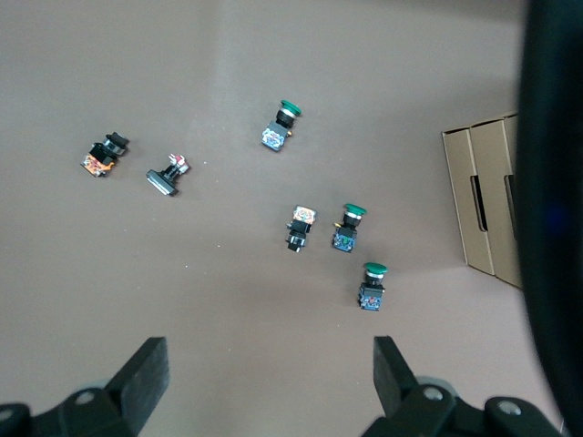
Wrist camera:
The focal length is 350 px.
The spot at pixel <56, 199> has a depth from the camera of 60.2 centimetres.
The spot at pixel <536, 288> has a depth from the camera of 35.7 centimetres.
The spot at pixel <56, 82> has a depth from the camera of 58.0 centimetres.
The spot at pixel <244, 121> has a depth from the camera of 59.7 centimetres.
